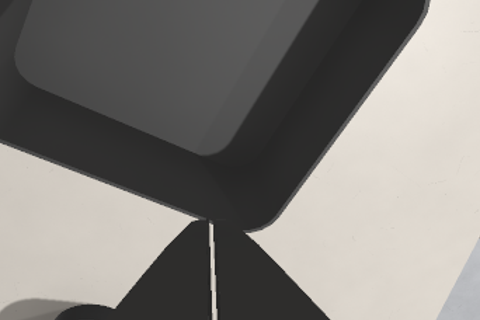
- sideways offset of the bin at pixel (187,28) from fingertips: Left: 1.0 centimetres
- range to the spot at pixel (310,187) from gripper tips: 21.8 centimetres
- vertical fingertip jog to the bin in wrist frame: Up: 0.4 centimetres
